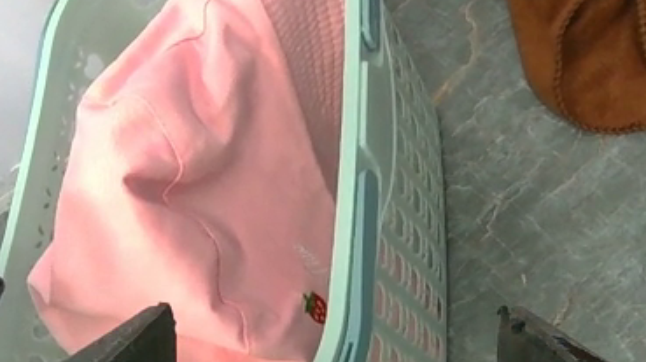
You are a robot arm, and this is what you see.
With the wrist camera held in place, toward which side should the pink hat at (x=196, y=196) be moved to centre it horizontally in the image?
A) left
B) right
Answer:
B) right
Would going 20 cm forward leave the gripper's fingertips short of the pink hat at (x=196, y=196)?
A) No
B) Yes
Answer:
A) No
